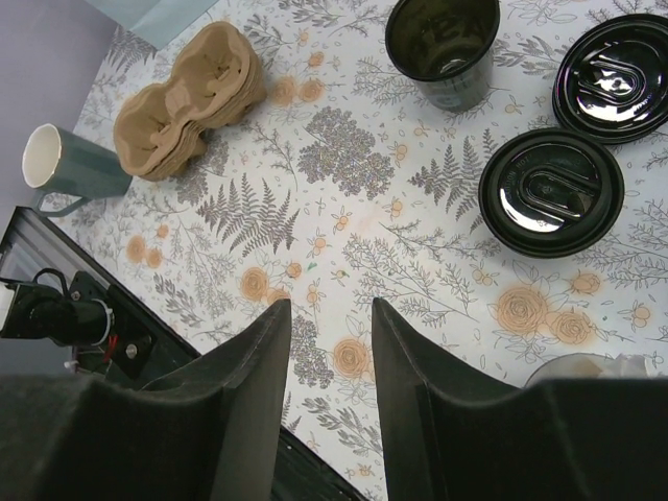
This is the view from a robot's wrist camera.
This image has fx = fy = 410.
Q1. To bring the black lid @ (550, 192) and the gripper together by moving only the gripper, which way should it go in the camera view: right or left?
(1) right
(2) left
A1. 1

Q2. Claim one: the black coffee cup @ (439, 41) sits left of the black lid. Claim two: the black coffee cup sits right of the black lid. Which claim is false, the first claim or the second claim?
(1) the second claim
(2) the first claim
A2. 1

Q3. Using screen coordinates where y increases downward, is the dy needed to move a cursor from the black lid to the black coffee cup positive or negative?
(1) negative
(2) positive
A3. 1

Q4. Gripper's leading side when heading for the black coffee cup, camera view: right or left?
(1) right
(2) left
A4. 1

Q5. After a quarter turn clockwise of the image, which of the black coffee cup or the black lid lies closer to the right edge?
(1) the black coffee cup
(2) the black lid
A5. 1

